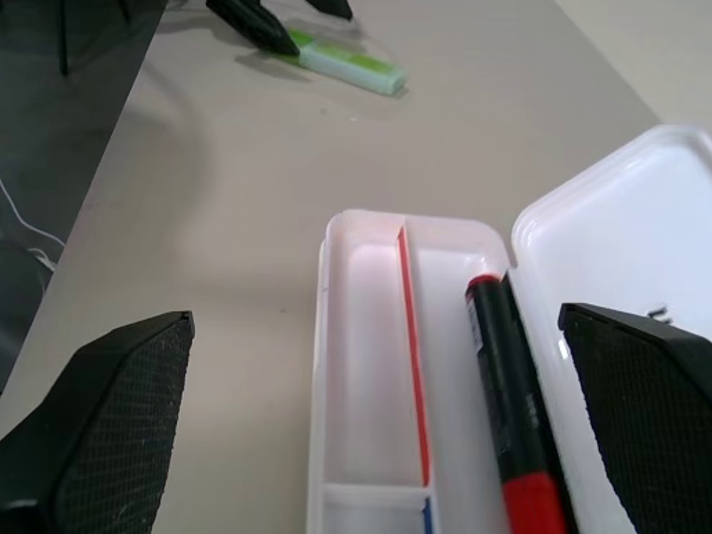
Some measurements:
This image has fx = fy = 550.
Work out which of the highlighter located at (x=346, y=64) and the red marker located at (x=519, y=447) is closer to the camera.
The red marker.
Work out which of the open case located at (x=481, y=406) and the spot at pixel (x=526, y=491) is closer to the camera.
The spot at pixel (x=526, y=491).
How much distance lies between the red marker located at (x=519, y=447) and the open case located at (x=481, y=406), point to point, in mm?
27 mm.
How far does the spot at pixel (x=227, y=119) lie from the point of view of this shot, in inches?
13.9 in.
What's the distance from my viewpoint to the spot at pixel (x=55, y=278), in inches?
9.8 in.
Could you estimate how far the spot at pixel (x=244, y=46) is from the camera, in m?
0.429 m.
